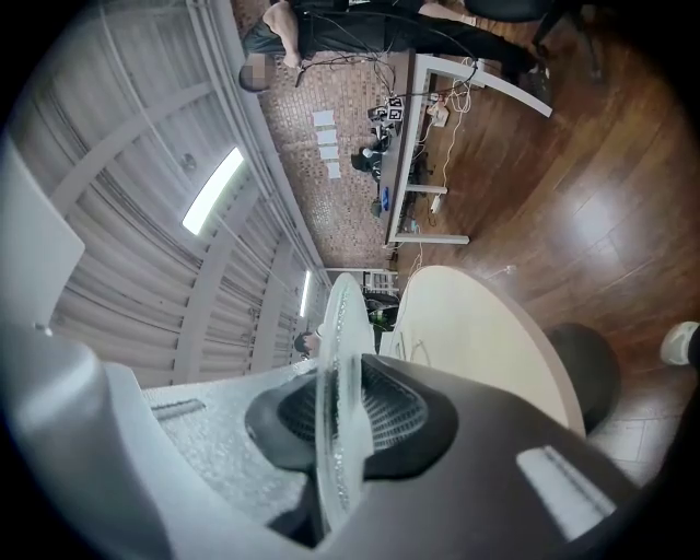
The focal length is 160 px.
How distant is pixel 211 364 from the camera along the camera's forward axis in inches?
60.69

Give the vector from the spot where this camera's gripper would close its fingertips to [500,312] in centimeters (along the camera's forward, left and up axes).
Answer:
(4.1, -16.8, 1.2)

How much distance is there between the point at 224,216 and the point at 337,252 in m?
2.86

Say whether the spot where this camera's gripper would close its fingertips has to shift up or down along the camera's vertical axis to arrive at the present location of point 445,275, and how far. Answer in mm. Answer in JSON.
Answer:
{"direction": "up", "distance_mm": 54}

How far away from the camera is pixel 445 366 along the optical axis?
0.871 feet

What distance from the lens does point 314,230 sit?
3665 mm

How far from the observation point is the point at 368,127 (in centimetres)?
172.3

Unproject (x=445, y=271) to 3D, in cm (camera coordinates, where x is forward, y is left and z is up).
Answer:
(28.7, -16.8, 0.7)

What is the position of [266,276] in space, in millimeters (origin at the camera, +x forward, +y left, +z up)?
(2949, 1729, -13)

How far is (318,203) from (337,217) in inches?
18.65

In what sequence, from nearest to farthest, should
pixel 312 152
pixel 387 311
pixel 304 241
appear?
pixel 387 311, pixel 312 152, pixel 304 241

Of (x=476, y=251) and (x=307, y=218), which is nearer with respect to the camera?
(x=476, y=251)

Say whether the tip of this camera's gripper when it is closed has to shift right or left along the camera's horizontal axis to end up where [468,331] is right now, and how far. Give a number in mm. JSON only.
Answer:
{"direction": "right", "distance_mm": 173}

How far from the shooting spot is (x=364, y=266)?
4.94 metres

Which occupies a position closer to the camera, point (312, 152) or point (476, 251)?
point (476, 251)

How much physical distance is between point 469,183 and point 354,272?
404.8 cm

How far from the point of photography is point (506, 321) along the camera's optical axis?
137 mm

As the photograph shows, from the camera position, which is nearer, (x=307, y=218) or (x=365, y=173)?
(x=365, y=173)

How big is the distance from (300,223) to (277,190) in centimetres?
95.2

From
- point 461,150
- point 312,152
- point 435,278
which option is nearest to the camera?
point 435,278

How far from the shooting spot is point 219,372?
1.64 m

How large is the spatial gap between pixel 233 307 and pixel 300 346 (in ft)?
4.53

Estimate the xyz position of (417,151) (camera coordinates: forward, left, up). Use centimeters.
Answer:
(190.2, -85.2, 172.8)

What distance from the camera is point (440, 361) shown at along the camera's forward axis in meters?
0.29

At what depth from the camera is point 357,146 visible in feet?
6.46

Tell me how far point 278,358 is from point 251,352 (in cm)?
102.0

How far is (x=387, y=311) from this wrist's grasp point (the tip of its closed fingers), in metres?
1.64
